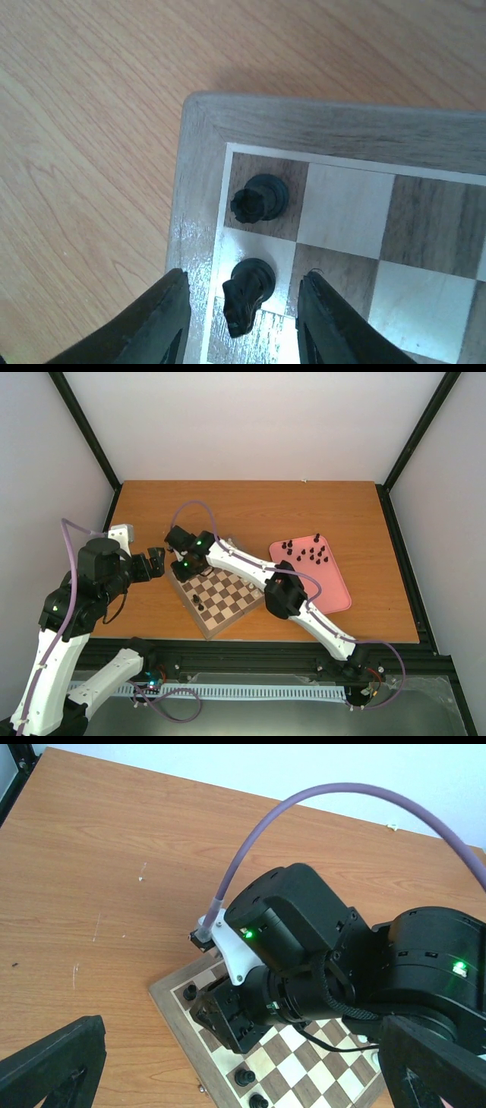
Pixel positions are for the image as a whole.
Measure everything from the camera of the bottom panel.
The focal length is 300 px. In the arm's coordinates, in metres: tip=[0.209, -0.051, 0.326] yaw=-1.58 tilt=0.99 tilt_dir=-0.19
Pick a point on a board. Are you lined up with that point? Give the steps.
Board: pixel (171, 998)
Spot straight below the gripper: (173, 1081)
Error right in the picture: about -0.015 m
Error up in the picture: about 0.095 m
Picture right, in the arm's axes = (cos(yaw), sin(yaw)) = (cos(-1.58), sin(-1.58)) = (-0.009, -1.000)
Picture up, in the arm's axes = (-sin(yaw), cos(yaw)) = (1.000, -0.009)
Move = error right * picture right + error up * picture up = -0.015 * (-0.009, -1.000) + 0.095 * (1.000, -0.009) = (0.095, 0.014) m
Goal = tip + move = (0.209, -0.051) + (0.095, 0.014) = (0.304, -0.037) m
Length of the move = sqrt(0.095^2 + 0.014^2) = 0.096 m
Lined up (within 0.02 m)? 0.096 >= 0.02, so no
